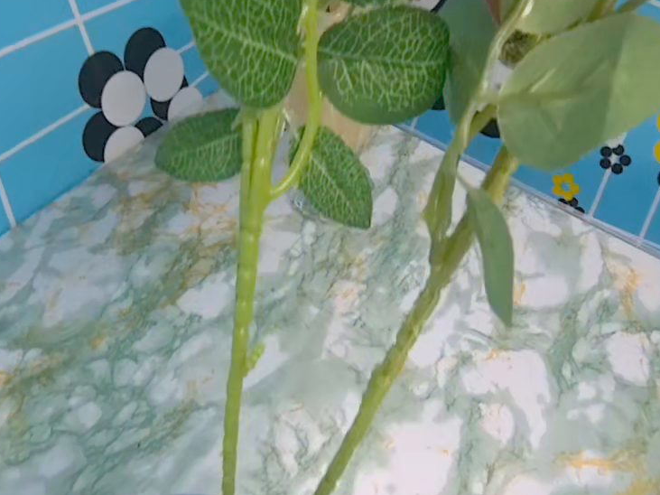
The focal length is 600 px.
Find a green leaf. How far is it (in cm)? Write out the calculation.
Location: (245, 0)
Edge pixels: (198, 50), (299, 11)
Apparent size = sqrt((299 - 198)**2 + (50 - 11)**2) = 108 px
Actual size ~ 2.5 cm
Distance from the camera = focal length * actual size / apparent size = 600 * 2.5 / 108 = 13.9 cm
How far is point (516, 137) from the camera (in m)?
0.14
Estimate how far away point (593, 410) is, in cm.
50.4
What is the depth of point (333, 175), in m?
0.17
